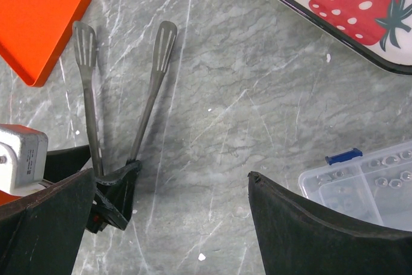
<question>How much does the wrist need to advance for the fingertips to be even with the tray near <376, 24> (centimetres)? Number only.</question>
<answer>15.1</answer>
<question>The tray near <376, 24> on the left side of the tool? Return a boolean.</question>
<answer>False</answer>
